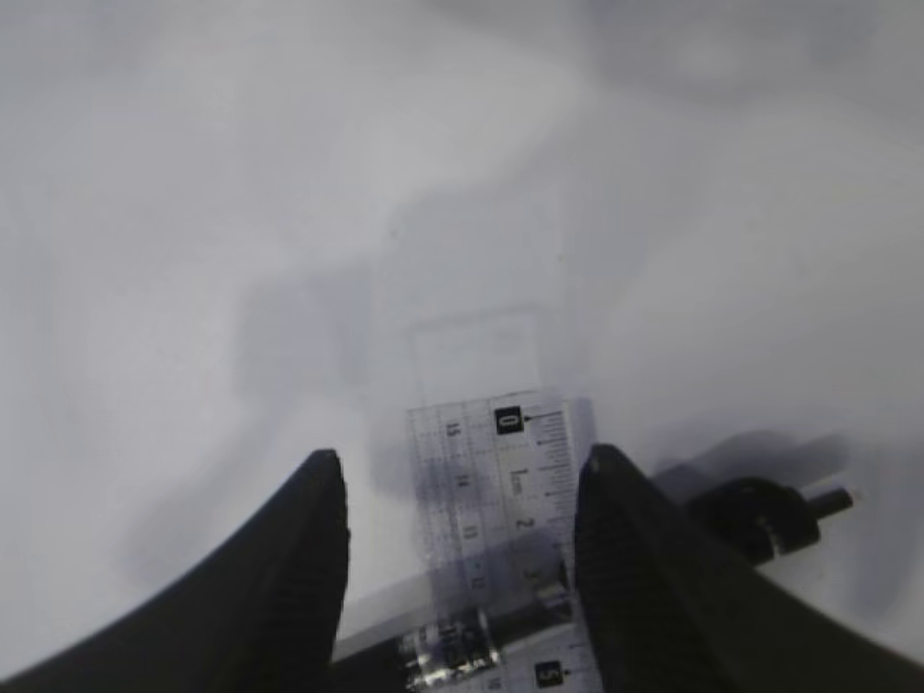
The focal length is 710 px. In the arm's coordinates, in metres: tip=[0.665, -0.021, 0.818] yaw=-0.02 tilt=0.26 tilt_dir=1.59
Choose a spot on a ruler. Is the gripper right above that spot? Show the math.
Ruler: at (495, 461)
Going straight down, the gripper lands at: (456, 421)
Gap right in the image ≈ 0.008 m
Gap up in the image ≈ -0.008 m
Image right, in the arm's axes = (cos(yaw), sin(yaw)) = (cos(-0.02), sin(-0.02)) = (1.000, -0.020)
Image up, in the arm's axes = (-sin(yaw), cos(yaw)) = (0.020, 1.000)
Move = gap right × image right + gap up × image up = 0.008 × (1.000, -0.020) + (-0.008) × (0.020, 1.000) = (0.008, -0.008) m
Target = tip + move = (0.665, -0.021) + (0.008, -0.008) = (0.673, -0.029) m
Distance to move = √(0.008² + (-0.008)²) = 0.011 m
Lined up (within 0.02 m)? 0.011 < 0.02, so yes
